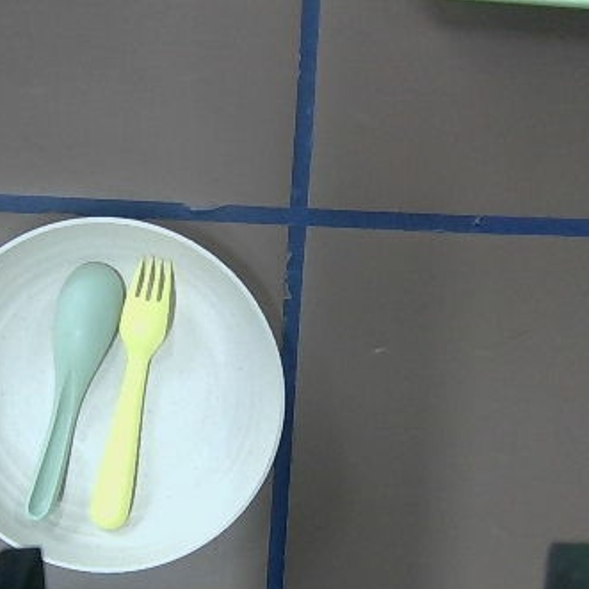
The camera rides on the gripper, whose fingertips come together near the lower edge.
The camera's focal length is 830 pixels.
Operator: How far ahead of the fingertips, in the direction they point, is the spoon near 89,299? I need it in meters. Leave out the unit.
Robot: 0.305
Operator: How far ahead of the fingertips, in the direction they point, is the plate near 216,395? I need it in meters. Leave out the unit.
Robot: 0.318
Operator: How far ahead of the fingertips, in the direction they point, is the fork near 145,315? I need it in meters. Leave out the unit.
Robot: 0.306
